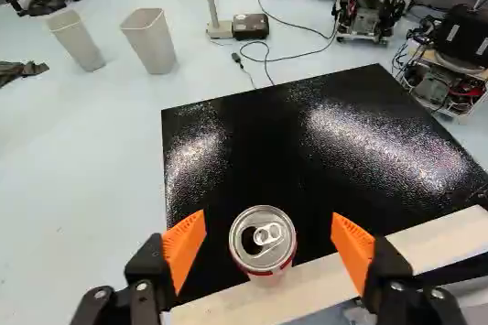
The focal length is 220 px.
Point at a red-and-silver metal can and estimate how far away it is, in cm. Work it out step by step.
Location: (263, 236)
Endpoints: (238, 216), (288, 266)
Size in the image = √((288 − 238)² + (266 − 216)²) = 71 px
True size ≈ 6.1 cm
Distance = focal length × true size ÷ size in the image = 220 × 6.1 ÷ 71 = 18.9 cm
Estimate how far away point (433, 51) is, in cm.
124.2
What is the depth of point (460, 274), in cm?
35.9
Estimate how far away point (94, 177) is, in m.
1.315
